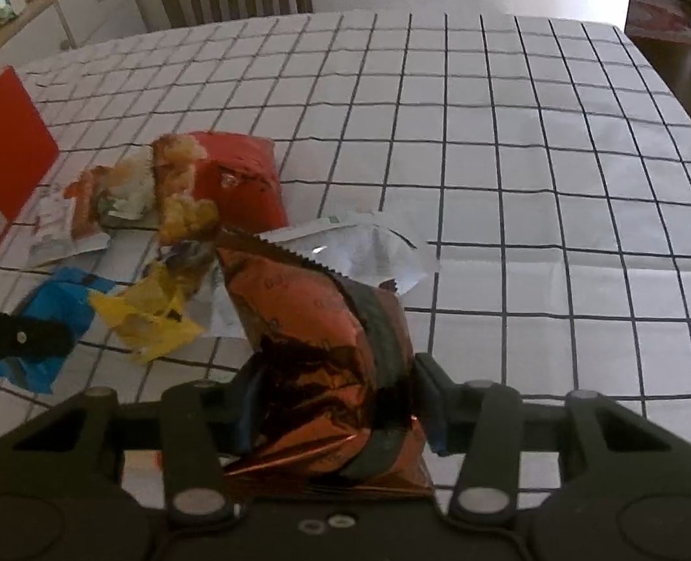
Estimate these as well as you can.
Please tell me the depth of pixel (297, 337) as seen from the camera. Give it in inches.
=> approx. 4.6 in
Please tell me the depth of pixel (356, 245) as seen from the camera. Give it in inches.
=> approx. 9.1 in
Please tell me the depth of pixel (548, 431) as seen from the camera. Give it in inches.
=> approx. 3.3 in
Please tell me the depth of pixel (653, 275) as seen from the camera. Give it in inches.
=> approx. 9.4 in
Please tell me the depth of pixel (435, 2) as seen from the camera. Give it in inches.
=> approx. 38.5 in
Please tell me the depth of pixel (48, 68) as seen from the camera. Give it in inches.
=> approx. 20.6 in
